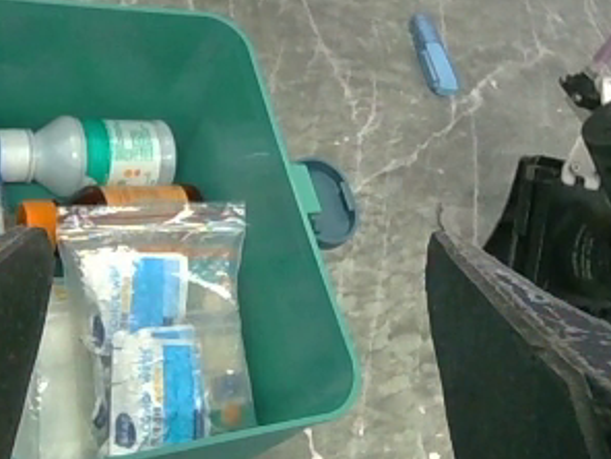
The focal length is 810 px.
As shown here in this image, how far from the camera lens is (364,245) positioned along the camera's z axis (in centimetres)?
56.4

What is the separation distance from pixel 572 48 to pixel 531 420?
0.800 m

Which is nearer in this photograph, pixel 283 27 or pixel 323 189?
pixel 323 189

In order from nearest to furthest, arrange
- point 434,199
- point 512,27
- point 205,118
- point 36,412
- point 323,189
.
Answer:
point 36,412 → point 323,189 → point 205,118 → point 434,199 → point 512,27

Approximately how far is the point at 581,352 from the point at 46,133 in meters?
0.390

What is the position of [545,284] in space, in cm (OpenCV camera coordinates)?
(14.0, 3.1, 48.5)

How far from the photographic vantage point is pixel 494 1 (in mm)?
801

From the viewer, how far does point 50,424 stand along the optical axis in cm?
35.6

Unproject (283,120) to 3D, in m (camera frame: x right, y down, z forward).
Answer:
(-0.016, -0.079, 0.583)

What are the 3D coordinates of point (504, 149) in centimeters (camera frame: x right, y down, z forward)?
(16.9, -6.8, 69.1)

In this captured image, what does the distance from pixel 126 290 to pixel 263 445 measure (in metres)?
0.092

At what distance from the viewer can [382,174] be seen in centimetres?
60.4

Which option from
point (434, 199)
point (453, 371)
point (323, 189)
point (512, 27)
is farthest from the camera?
point (512, 27)

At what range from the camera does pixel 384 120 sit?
25.00 inches

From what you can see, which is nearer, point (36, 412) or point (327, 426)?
point (36, 412)

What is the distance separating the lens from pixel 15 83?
41.3cm

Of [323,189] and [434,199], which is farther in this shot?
[434,199]

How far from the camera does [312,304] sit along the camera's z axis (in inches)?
14.96

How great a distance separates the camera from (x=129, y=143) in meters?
0.451

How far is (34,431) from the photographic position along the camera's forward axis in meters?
0.353

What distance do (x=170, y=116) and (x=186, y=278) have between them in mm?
127

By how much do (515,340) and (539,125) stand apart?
0.667 metres
